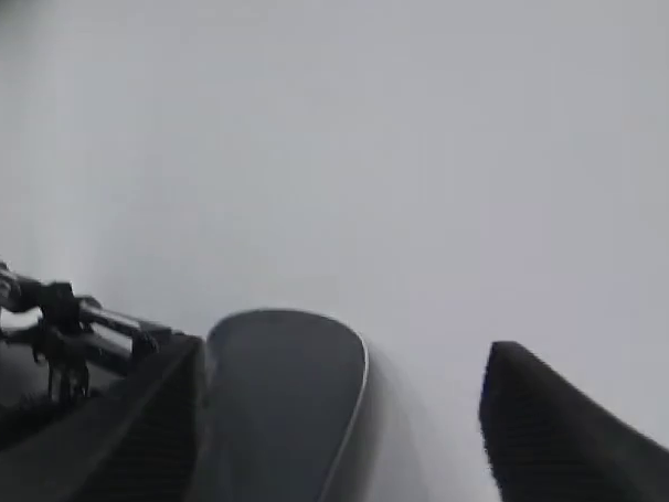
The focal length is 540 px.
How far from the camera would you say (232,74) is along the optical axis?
1.371 meters

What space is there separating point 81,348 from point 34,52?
1.822m

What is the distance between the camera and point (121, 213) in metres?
1.785

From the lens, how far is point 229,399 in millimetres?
1152

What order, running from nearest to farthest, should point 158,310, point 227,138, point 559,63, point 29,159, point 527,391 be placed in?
point 527,391, point 559,63, point 227,138, point 158,310, point 29,159

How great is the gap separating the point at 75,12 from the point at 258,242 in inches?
58.84

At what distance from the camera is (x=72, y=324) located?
1.257 meters

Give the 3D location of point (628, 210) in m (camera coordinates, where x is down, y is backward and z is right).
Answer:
(-0.054, -0.718, 0.387)

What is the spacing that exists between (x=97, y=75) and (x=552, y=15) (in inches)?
65.84

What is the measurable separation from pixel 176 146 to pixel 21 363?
756 mm

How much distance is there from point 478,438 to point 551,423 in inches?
31.95

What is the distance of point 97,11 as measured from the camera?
197.8 centimetres

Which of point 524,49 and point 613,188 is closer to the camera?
point 613,188

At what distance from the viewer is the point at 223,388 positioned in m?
1.175

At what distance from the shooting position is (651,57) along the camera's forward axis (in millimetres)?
708

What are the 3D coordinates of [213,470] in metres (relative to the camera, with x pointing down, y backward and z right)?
(0.440, -1.122, -0.242)

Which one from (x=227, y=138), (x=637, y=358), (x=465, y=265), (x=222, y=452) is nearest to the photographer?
(x=637, y=358)

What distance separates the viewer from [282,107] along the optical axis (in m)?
1.231

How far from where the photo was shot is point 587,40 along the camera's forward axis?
2.510 ft

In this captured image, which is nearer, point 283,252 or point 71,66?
point 283,252

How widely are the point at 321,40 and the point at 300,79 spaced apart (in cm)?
9.5

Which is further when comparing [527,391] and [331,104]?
[331,104]

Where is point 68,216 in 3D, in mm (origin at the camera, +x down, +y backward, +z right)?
(-130, -2078, -1000)
